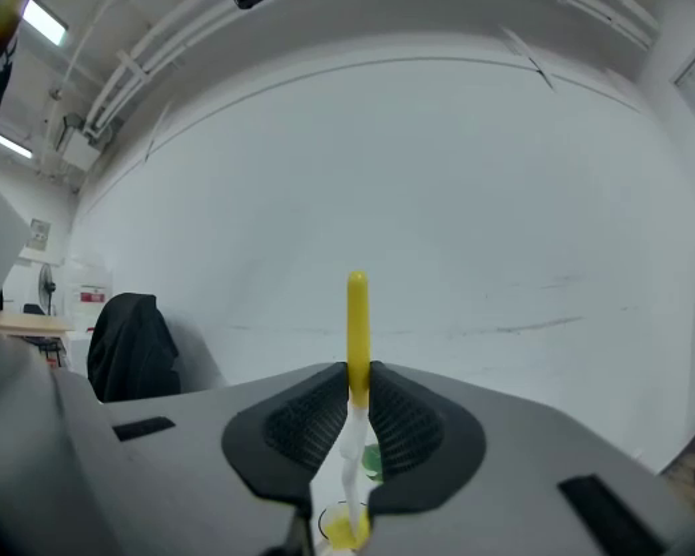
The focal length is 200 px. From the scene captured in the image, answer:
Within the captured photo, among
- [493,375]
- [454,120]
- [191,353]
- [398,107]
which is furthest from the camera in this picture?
[191,353]

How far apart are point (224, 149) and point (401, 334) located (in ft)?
3.389

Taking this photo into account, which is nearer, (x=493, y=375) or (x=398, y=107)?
(x=493, y=375)

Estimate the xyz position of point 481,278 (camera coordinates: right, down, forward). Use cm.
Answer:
(33.8, 0.6, 45.2)

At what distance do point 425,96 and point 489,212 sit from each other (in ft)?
1.693

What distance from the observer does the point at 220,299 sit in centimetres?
62.3

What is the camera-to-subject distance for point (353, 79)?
63.3 centimetres

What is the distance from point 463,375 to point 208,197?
1.076m

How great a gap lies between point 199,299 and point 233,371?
0.288 metres

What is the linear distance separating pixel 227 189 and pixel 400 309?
766 mm

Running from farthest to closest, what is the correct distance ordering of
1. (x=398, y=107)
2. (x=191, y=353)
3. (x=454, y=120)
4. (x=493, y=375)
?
1. (x=191, y=353)
2. (x=398, y=107)
3. (x=454, y=120)
4. (x=493, y=375)

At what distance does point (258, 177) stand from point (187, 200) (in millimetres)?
423

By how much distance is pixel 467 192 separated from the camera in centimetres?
48.3

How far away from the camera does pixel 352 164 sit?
57.4cm

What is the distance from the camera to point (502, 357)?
416 millimetres

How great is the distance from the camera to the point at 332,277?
541 millimetres

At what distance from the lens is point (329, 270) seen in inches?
21.48

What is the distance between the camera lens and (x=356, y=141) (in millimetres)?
583

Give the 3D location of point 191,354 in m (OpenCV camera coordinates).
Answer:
(-0.583, 0.295, 0.635)

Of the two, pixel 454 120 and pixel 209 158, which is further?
pixel 209 158

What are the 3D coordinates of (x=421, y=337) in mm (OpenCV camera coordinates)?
(180, 148, 471)

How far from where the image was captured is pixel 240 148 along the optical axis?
0.709 meters

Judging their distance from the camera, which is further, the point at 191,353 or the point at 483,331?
the point at 191,353
